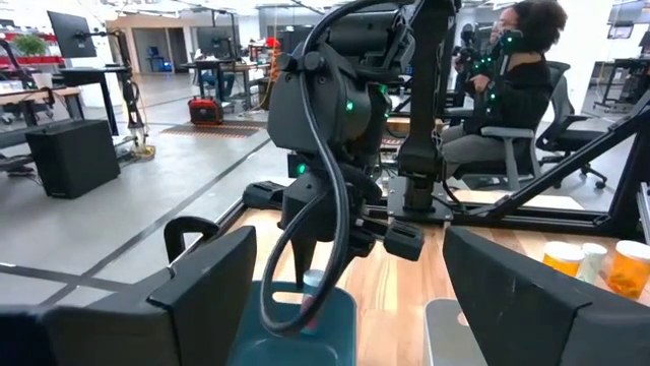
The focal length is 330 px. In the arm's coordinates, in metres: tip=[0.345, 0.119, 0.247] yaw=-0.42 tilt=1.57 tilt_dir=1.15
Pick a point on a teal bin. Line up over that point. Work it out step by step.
Teal bin: pixel (323, 349)
Spot straight below the gripper: below the picture
Error right in the picture ≈ -0.020 m
Error up in the picture ≈ 0.194 m
Picture right, in the arm's axes = (cos(yaw), sin(yaw)) = (cos(-0.42), sin(-0.42)) = (0.913, -0.408)
Picture up, in the arm's axes = (-sin(yaw), cos(yaw)) = (0.408, 0.913)
Move = error right × picture right + error up × picture up = -0.020 × (0.913, -0.408) + 0.194 × (0.408, 0.913) = (0.061, 0.185) m
New position = tip + move = (0.345, 0.119) + (0.061, 0.185) = (0.406, 0.304) m
Distance to move = √(0.061² + 0.185²) = 0.195 m
Lined up before the move (within 0.02 m)? 0.195 ≥ 0.02, so no
